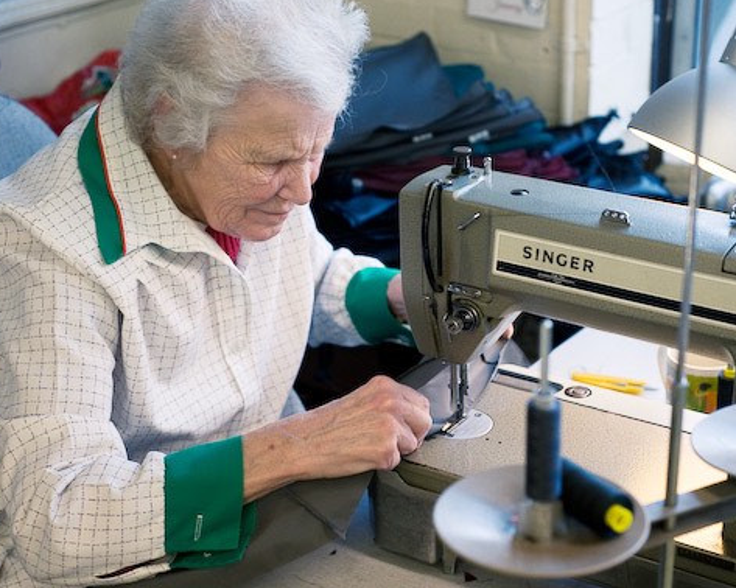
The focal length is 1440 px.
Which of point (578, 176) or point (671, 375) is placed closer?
point (671, 375)

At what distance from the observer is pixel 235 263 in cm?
189

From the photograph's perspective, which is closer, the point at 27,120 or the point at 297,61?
the point at 297,61

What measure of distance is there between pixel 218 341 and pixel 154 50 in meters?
0.39

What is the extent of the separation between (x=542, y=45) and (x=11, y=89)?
1216 mm

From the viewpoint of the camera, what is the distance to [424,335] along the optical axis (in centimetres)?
177

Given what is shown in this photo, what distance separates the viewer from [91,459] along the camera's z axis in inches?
62.3

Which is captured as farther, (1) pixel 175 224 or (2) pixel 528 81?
(2) pixel 528 81

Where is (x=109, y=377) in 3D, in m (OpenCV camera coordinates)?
(-0.30, 0.10, 1.65)

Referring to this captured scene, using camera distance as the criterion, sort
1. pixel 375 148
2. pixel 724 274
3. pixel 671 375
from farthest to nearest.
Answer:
pixel 375 148 → pixel 671 375 → pixel 724 274

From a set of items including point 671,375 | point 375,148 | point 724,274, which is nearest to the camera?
point 724,274

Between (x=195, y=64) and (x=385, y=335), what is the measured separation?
24.3 inches

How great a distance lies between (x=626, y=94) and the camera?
10.0 ft

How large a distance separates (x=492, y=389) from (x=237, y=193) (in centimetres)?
40

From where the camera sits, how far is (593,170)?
2.76 metres

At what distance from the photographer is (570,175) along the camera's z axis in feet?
8.89

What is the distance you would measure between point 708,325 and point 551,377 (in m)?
0.53

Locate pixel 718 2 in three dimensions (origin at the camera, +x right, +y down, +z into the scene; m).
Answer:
(0.72, -0.60, 2.95)

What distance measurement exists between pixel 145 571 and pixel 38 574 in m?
0.12

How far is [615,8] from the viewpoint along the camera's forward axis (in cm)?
294

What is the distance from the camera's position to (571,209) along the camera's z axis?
160 centimetres

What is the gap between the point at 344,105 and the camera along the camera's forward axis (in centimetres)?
173

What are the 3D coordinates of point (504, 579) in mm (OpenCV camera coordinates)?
(155, 324, 1632)
